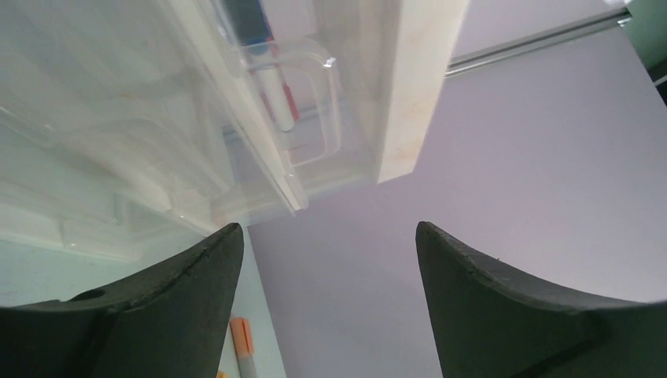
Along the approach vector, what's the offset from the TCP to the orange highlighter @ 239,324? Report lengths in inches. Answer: 2.1 in
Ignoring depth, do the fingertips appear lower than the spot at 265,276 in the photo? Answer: no
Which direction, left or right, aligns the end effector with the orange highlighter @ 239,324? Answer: left
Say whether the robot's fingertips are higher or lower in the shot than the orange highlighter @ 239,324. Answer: higher
